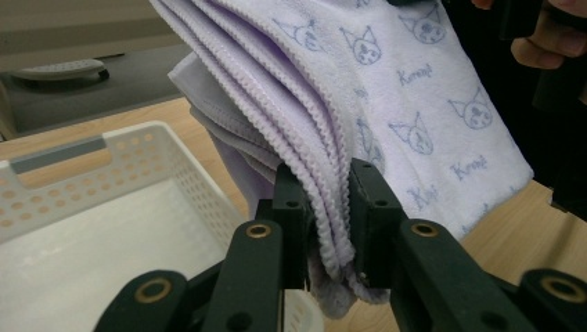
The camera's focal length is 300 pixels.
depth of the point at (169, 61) Around 195.2 centimeters
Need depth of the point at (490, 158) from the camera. Around 18.1 centimeters
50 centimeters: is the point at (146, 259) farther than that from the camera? No
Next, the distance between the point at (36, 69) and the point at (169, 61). Around 68.9 centimeters
